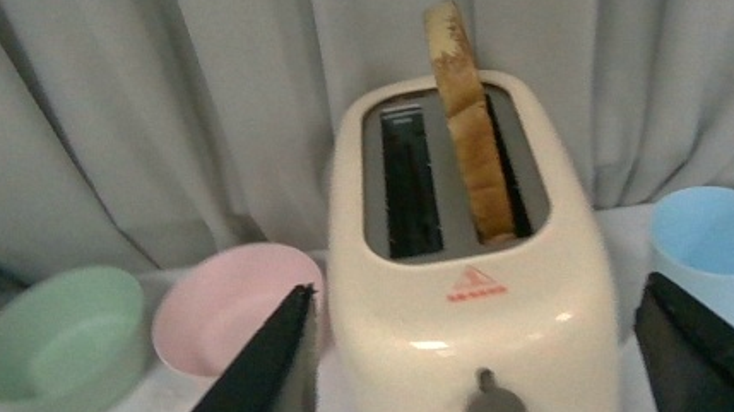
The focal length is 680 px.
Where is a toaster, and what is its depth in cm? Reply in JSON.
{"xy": [425, 404], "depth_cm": 27.7}
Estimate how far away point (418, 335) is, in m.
0.273
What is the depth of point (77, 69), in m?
0.422
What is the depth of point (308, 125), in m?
0.439
